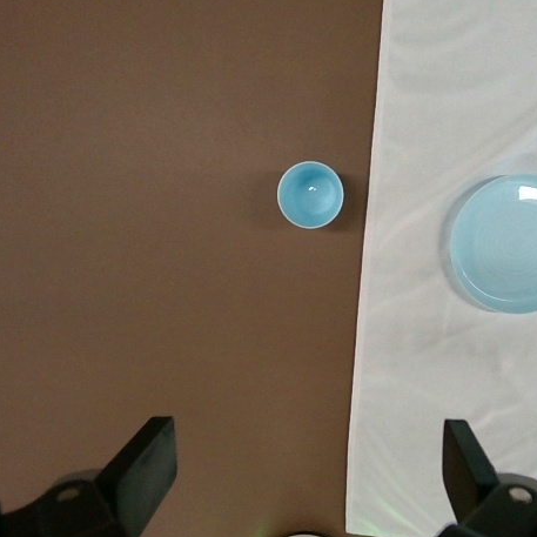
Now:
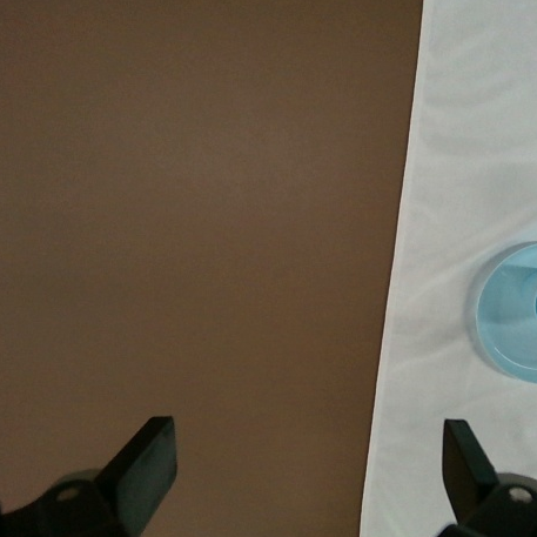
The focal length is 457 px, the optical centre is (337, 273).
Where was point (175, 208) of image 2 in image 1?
[147, 157]
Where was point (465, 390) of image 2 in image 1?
[443, 326]
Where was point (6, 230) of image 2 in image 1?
out of view
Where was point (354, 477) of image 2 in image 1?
[339, 420]
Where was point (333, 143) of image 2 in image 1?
[303, 86]
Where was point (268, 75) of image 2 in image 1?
[235, 18]
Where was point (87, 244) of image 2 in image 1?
[57, 199]
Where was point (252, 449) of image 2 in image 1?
[236, 399]
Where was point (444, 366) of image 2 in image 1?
[422, 303]
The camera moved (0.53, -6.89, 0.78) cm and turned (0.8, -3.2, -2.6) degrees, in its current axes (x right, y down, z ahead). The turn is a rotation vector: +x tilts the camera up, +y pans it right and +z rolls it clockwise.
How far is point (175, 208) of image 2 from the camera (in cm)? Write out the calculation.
In image 1: (147, 157)
Lens distortion: small
Without the rotation = (147, 157) rotated by (-0.8, 3.2, 2.6) degrees = (182, 158)
Shift in y = 158 − 208 = -50 px
Pixels from centre = 158 − 273 = -115 px
Depth = (focal length × move down − pixels from centre × move ahead) / shift = (457 × (-6.89) − (-115) × 0.78) / (-50) = (-3148.73 − (-89.7)) / (-50) = -3059.03 / (-50) = 61.2 cm
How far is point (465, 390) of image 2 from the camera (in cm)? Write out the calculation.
In image 1: (443, 326)
Lens distortion: small
Without the rotation = (443, 326) rotated by (-0.8, 3.2, 2.6) degrees = (468, 339)
Shift in y = 339 − 390 = -51 px
Pixels from centre = 339 − 273 = 66 px
Depth = (focal length × move down − pixels from centre × move ahead) / shift = (457 × (-6.89) − 66 × 0.78) / (-51) = (-3148.73 − 51.48) / (-51) = -3200.21 / (-51) = 62.7 cm
